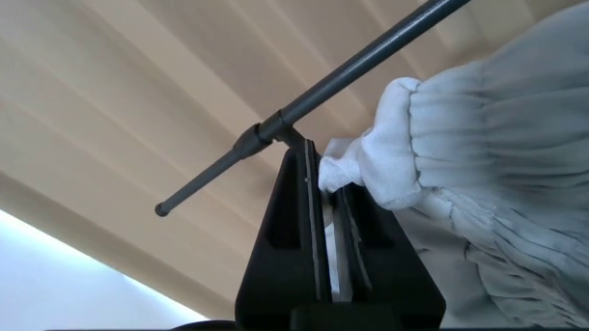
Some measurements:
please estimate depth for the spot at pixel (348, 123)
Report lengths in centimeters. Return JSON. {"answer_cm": 62.6}
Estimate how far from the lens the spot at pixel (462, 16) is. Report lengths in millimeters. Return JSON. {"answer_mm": 468}
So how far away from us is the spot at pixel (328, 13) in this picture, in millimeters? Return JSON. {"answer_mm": 473}
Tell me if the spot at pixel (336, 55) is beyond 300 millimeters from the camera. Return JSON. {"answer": true}
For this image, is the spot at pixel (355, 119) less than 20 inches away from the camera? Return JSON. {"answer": false}
